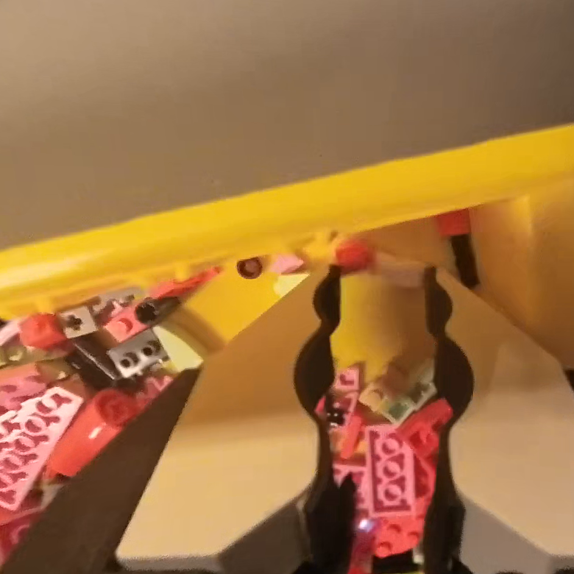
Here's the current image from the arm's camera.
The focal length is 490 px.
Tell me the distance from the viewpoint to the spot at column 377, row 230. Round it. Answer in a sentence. It's roughly 6 inches from the lens.
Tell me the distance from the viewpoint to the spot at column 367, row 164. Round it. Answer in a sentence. It's roughly 6 inches from the lens.
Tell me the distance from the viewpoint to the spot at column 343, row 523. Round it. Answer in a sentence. It's roughly 7 inches from the lens.
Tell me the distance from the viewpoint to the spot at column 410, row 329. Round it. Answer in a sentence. It's roughly 6 inches from the lens.
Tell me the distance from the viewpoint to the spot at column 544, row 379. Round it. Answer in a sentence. It's roughly 3 inches from the lens.
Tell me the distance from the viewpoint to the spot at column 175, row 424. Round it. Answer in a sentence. It's roughly 3 inches from the lens.
